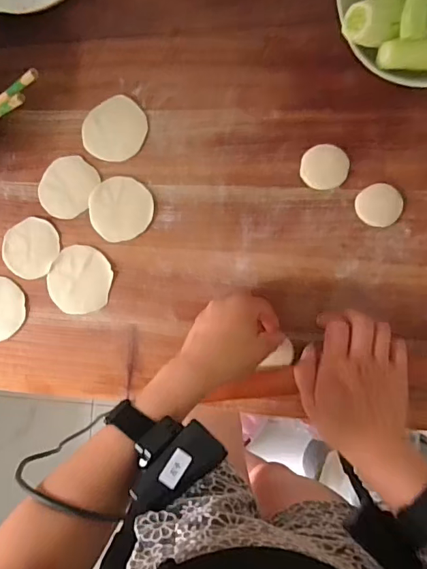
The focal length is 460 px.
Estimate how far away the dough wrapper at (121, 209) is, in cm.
51.3
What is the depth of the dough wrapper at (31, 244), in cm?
52.9
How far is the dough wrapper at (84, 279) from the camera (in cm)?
51.7
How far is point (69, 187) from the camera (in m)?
0.522
